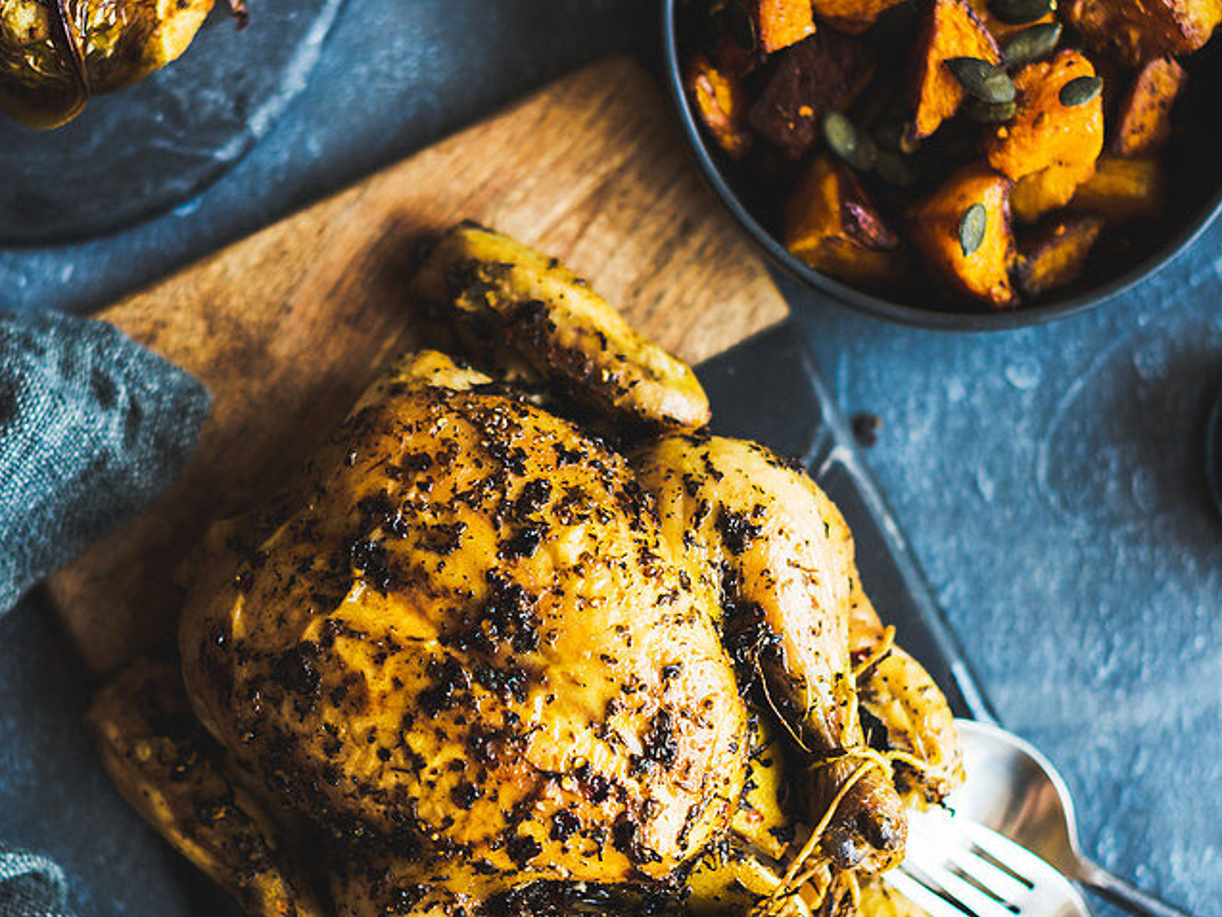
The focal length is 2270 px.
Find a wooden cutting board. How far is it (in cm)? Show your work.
Location: (363, 313)
Opposite edges: (52, 586), (680, 142)
Apparent span = sqrt((680 - 52)**2 + (586 - 142)**2) = 769 px
Physical span ~ 23.8 cm
Depth = focal length * physical span / apparent span = 2270 * 23.8 / 769 = 70.3 cm
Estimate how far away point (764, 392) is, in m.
0.715
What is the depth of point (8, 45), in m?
0.620
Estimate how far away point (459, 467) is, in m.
0.602
